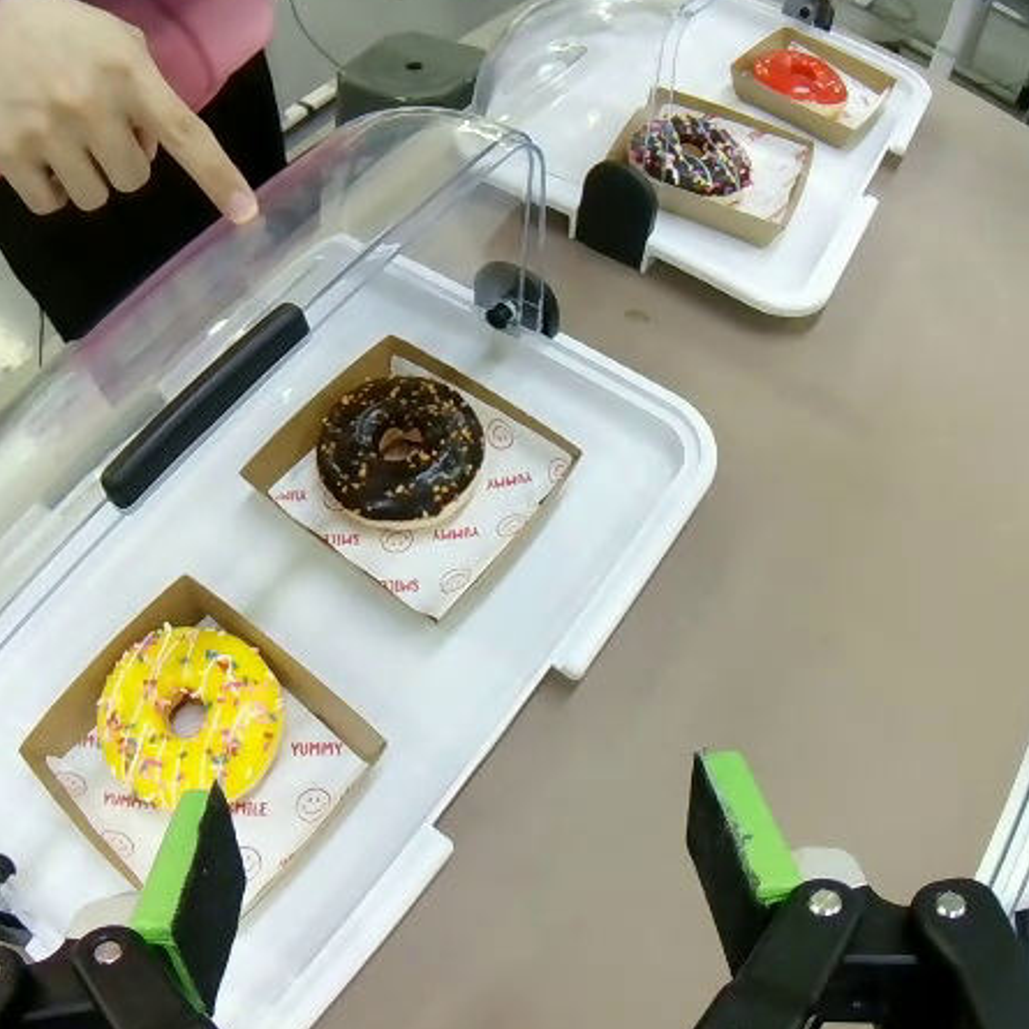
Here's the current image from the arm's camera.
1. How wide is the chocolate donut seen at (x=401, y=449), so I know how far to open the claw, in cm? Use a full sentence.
The chocolate donut seen at (x=401, y=449) measures 9 cm across.
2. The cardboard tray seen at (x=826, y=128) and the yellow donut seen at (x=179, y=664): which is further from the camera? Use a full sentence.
Between the cardboard tray seen at (x=826, y=128) and the yellow donut seen at (x=179, y=664), the more distant from the lens is the cardboard tray.
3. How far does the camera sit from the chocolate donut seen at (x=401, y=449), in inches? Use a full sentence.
The camera is separated from the chocolate donut seen at (x=401, y=449) by 18 in.
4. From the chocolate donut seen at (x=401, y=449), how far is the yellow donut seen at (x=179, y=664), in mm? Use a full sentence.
A straight line from the chocolate donut seen at (x=401, y=449) to the yellow donut seen at (x=179, y=664) would be 162 mm long.
